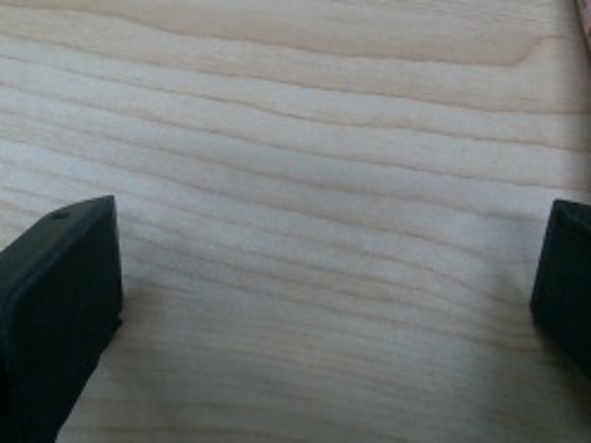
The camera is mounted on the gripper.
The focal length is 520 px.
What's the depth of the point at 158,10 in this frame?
It's 136mm away.

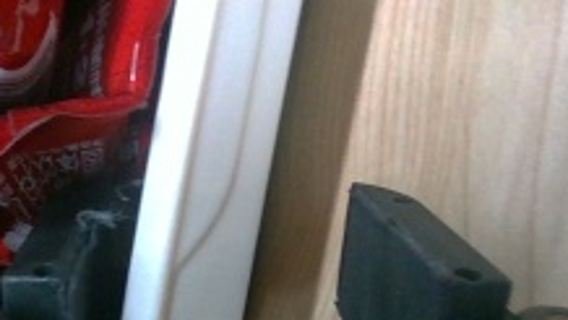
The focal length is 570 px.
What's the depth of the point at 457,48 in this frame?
It's 117mm away.

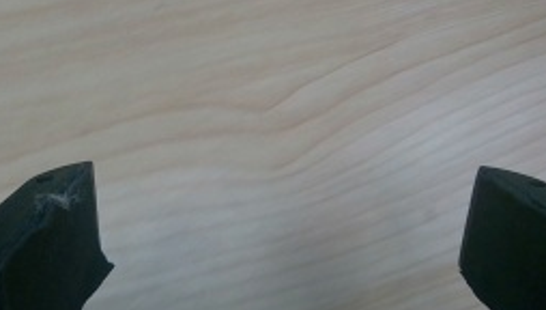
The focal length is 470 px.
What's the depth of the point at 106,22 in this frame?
It's 199mm away.

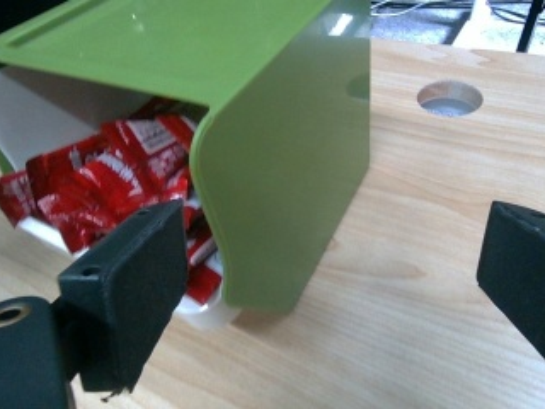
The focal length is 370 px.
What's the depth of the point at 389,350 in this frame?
It's 173mm away.

